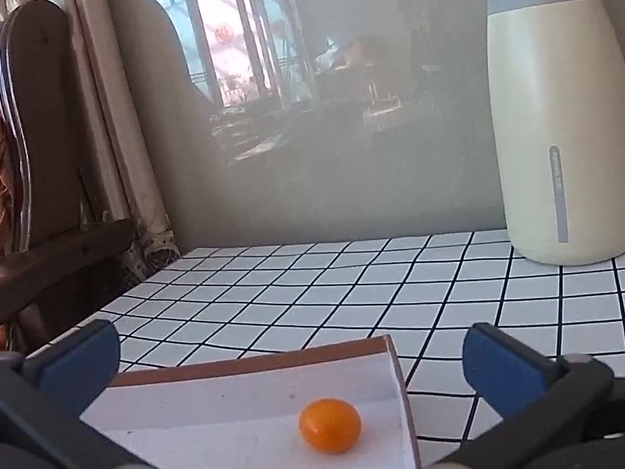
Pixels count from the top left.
### Looking at the gripper camera image, is the orange at (327, 426) narrower than 6 centimetres? Answer yes or no.
yes

### The orange at (327, 426) is where the cream thermos jug has to end up. Which way does it move, left or right?
left

### Direction in the image for moving the orange at (327, 426) to the cream thermos jug? Answer up or down.
up

